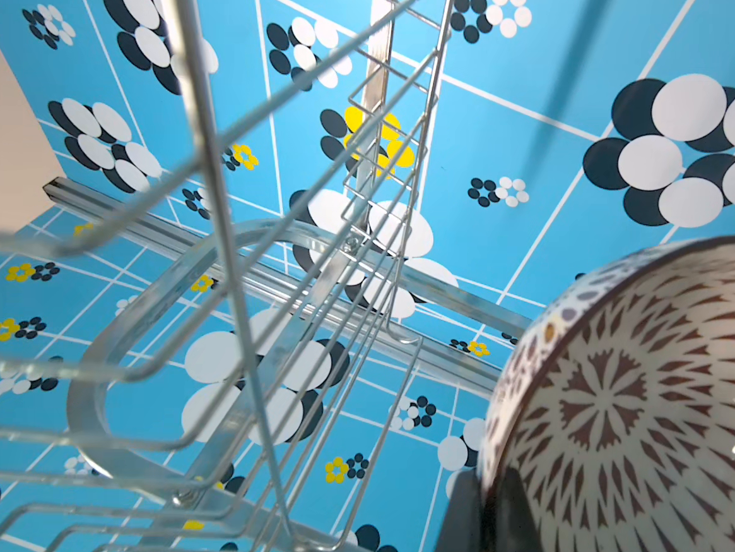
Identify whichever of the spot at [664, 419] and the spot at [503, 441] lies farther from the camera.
The spot at [664, 419]
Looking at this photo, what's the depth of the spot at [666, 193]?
33.8 cm
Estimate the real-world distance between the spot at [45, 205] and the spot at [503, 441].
96.1 cm
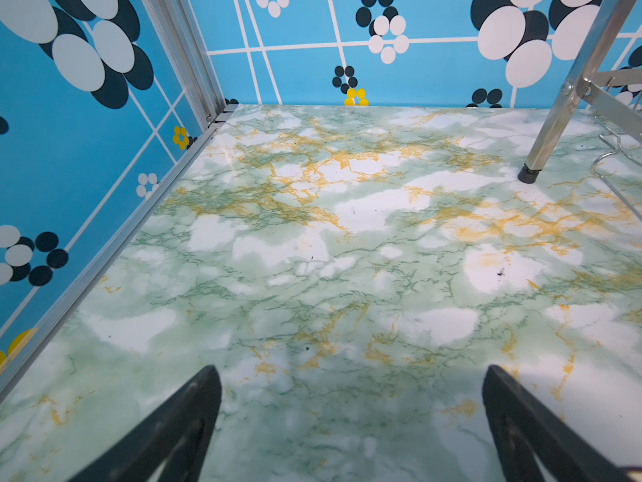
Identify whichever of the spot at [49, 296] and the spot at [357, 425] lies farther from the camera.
The spot at [49, 296]
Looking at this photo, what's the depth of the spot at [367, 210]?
25.7 cm
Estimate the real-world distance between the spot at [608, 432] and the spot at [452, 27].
40.2 cm
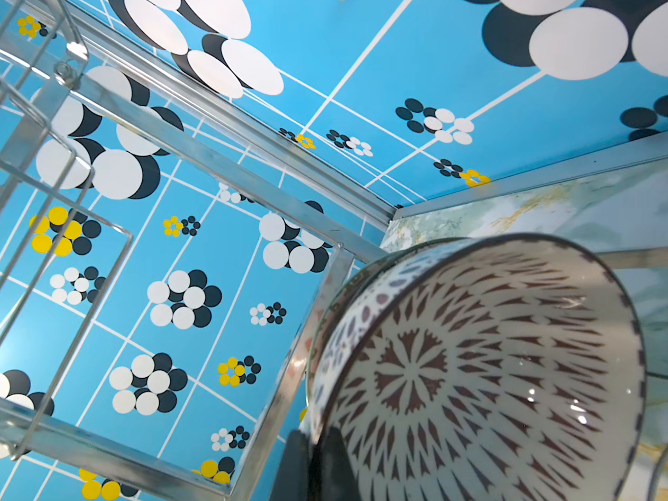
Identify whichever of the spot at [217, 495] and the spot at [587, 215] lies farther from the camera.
The spot at [587, 215]
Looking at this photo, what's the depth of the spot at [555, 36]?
24.7 cm
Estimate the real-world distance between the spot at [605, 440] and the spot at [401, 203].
49.8 cm
